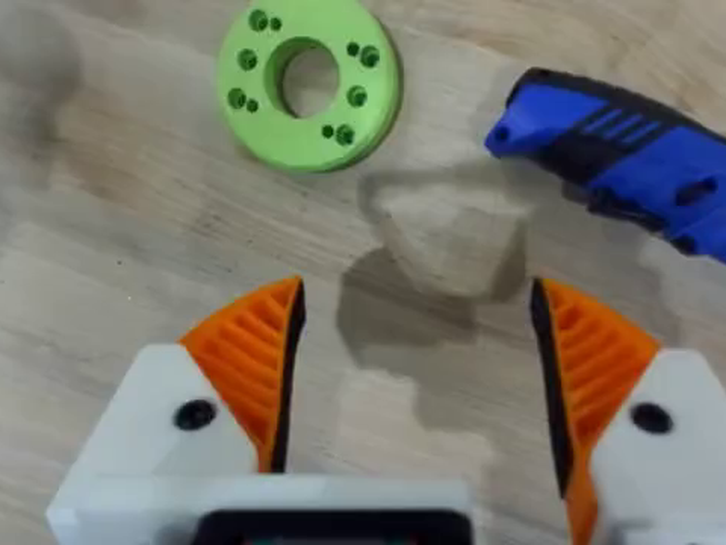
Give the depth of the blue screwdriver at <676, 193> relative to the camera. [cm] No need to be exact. 20 cm.
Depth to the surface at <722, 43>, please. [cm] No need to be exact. 24 cm.
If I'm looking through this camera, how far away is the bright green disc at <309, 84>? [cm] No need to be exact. 29 cm.
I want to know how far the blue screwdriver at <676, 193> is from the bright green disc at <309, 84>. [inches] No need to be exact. 7 in.
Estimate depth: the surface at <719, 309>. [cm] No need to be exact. 26 cm.
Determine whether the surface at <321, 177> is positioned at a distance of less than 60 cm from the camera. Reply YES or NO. YES.
